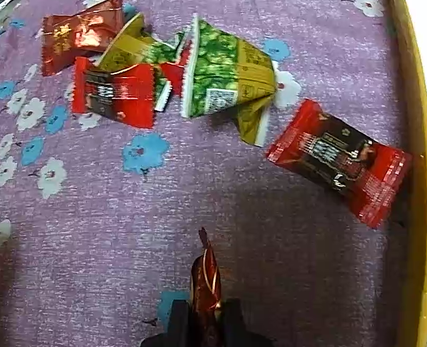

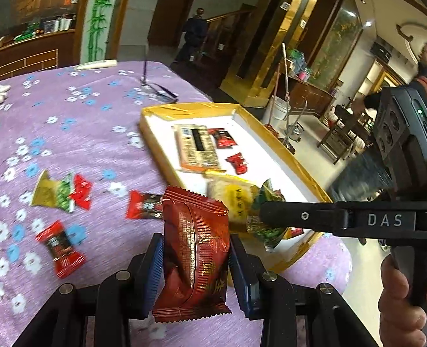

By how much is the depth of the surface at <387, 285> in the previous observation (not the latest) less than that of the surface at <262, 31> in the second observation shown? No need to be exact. 151 cm
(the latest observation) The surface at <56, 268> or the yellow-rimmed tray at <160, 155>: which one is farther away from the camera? The yellow-rimmed tray at <160, 155>
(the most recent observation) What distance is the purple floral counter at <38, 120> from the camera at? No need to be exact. 26 cm
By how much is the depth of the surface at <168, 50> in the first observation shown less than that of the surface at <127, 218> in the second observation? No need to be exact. 4 cm
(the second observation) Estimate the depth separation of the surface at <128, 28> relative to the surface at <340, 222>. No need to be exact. 311 cm
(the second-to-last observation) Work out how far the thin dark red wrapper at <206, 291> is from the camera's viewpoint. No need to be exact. 11 cm
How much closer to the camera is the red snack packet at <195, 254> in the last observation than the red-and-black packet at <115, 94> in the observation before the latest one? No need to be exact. 8 cm
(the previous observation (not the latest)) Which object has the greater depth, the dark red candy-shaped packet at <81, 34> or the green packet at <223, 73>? The dark red candy-shaped packet
